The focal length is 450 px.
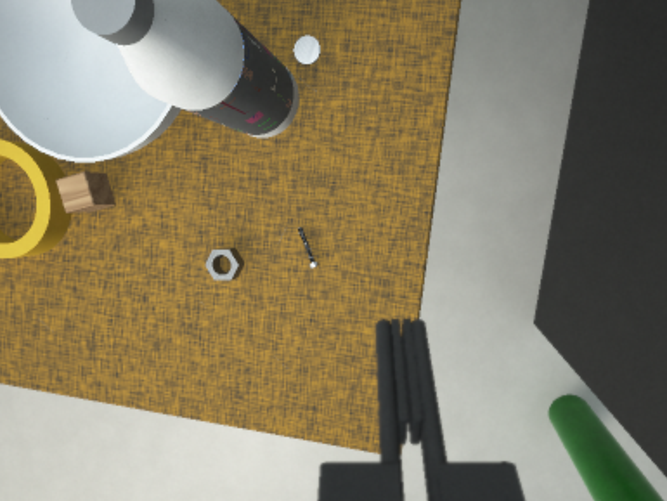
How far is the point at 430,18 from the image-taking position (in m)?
0.345

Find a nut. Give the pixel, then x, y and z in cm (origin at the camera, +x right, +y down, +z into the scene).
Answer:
(217, 267), at (-9.7, 1.6, 39.4)

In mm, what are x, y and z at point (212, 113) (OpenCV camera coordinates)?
(-72, -82, 286)

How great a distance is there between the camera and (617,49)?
692 millimetres

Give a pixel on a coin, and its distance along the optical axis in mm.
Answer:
(307, 49), 365 mm

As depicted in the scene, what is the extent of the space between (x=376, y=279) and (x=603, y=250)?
1.439ft

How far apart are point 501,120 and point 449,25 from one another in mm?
664

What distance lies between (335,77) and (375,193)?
0.313 ft

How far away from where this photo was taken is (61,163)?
424 mm

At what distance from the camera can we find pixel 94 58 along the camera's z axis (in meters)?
0.402

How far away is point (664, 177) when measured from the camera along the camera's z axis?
488 mm

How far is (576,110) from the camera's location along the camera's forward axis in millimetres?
870

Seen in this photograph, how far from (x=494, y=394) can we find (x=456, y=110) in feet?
2.074

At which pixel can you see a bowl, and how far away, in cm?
[58, 58], 39.6 cm

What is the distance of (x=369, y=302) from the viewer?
37.4 centimetres

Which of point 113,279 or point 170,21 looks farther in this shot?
point 113,279

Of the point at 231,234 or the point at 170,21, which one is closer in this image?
the point at 170,21

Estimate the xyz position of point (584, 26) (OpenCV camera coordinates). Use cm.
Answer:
(50.1, -44.1, 89.3)

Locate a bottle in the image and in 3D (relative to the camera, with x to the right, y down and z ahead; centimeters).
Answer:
(186, 49), at (-7.1, -9.7, 23.2)

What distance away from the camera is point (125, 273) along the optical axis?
16.56 inches

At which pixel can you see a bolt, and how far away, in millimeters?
(307, 248), 376 millimeters

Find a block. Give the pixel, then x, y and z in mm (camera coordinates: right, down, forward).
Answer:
(85, 193), at (-201, -46, 389)
